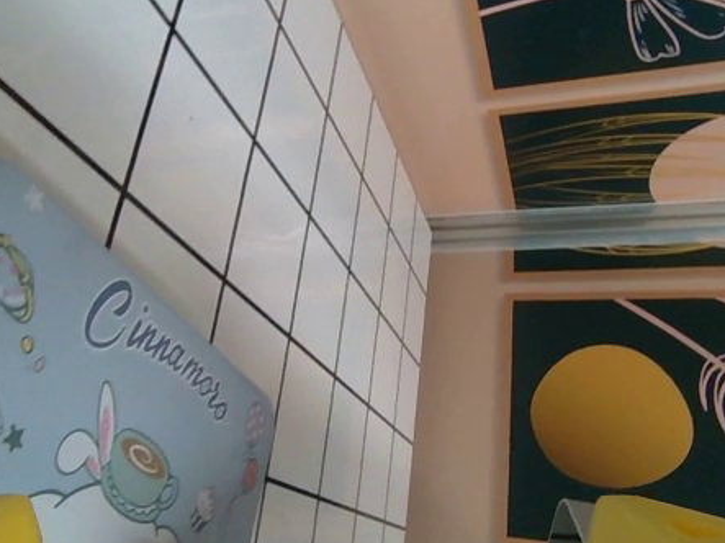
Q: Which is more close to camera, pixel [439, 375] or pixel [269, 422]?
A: pixel [269, 422]
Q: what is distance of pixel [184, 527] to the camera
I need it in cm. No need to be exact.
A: 20
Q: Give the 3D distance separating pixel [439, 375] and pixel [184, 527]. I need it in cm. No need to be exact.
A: 68
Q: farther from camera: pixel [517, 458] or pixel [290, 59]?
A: pixel [517, 458]
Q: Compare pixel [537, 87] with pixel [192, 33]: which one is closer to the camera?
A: pixel [192, 33]
